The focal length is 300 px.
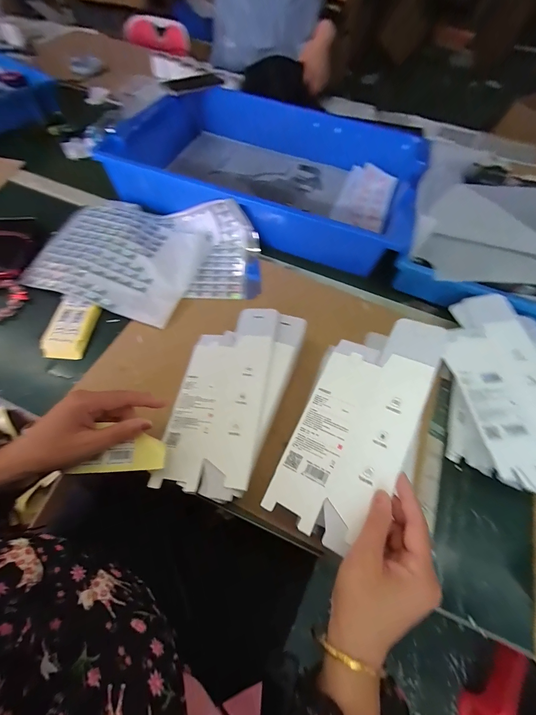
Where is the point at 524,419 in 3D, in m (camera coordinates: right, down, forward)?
(0.347, 0.084, 0.400)

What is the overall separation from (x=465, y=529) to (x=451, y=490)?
0.05 m

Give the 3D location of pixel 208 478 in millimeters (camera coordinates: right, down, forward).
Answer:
(-70, 143, 350)

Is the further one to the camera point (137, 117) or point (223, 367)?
point (137, 117)

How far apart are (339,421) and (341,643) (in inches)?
7.56

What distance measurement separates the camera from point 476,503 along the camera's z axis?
40.7 centimetres

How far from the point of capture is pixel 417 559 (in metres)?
0.25

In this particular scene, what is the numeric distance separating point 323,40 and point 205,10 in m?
1.68

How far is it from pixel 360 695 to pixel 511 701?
0.98 metres

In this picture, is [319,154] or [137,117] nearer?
[137,117]

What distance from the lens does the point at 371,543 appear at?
0.27 metres

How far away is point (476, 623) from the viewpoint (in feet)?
1.12

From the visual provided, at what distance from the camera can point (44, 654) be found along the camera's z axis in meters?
0.19

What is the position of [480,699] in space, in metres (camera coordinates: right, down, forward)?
(0.577, 0.928, 0.804)

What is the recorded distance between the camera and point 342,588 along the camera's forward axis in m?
0.26

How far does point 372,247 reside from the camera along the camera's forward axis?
554mm

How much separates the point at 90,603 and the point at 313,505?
8.23 inches

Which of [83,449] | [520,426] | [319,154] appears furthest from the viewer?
[319,154]

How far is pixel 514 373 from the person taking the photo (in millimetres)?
429

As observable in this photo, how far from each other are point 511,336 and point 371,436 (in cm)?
30.5

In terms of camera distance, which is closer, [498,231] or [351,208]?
[498,231]

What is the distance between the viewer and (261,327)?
461mm

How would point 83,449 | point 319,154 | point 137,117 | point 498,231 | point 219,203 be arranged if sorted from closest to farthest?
point 83,449, point 498,231, point 219,203, point 137,117, point 319,154
